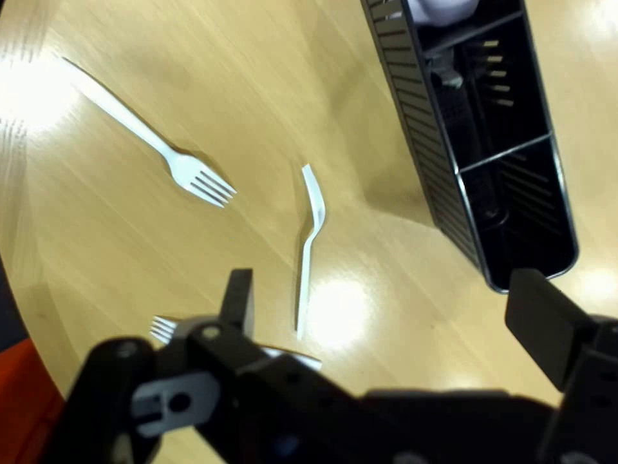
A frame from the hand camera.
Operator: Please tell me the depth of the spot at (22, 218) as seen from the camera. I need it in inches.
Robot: The depth is 14.4in.
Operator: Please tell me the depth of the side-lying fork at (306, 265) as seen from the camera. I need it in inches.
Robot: The depth is 16.4in.
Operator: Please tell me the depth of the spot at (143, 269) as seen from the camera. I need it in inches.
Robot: The depth is 15.5in.
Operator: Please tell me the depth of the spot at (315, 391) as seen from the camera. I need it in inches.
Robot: The depth is 3.5in.
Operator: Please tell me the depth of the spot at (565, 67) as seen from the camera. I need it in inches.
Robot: The depth is 16.2in.
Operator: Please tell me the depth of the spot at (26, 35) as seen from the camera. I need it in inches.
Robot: The depth is 13.0in.
